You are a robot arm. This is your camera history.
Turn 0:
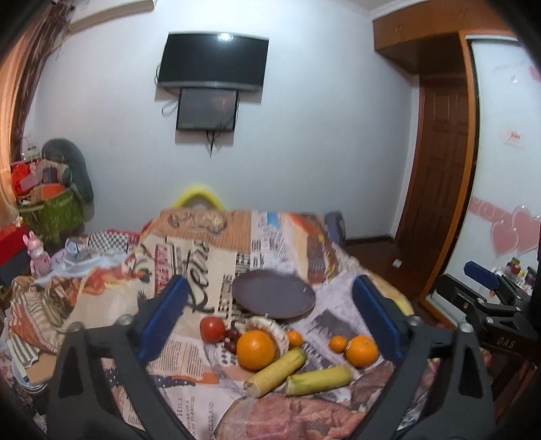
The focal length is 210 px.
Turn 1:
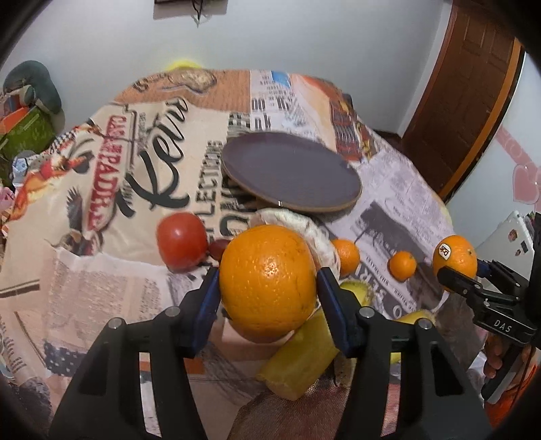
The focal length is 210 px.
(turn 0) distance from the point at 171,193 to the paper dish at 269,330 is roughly 51.8 inches
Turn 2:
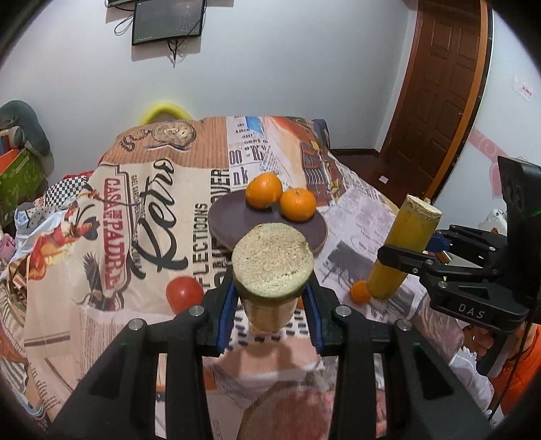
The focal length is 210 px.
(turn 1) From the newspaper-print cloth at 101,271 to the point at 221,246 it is 4.8 inches.
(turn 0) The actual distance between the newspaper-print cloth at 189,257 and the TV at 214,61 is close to 50.2 inches.
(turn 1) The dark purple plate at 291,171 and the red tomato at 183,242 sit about 7.3 inches from each other.
